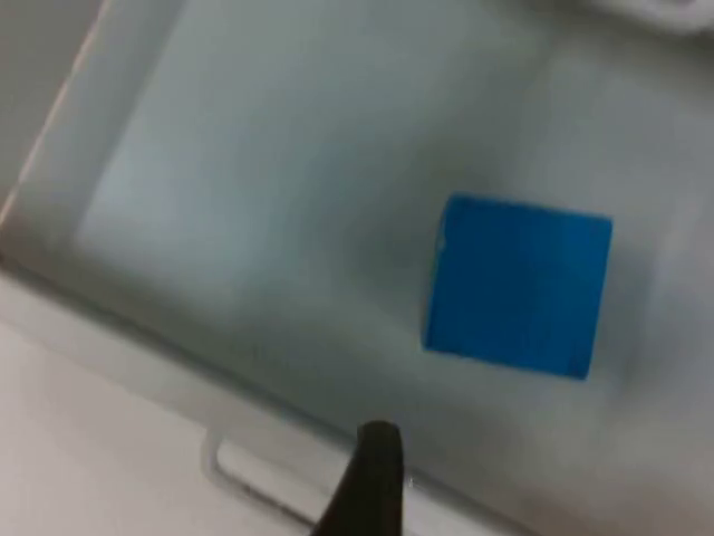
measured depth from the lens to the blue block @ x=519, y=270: 8 in
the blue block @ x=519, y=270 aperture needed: 2 in
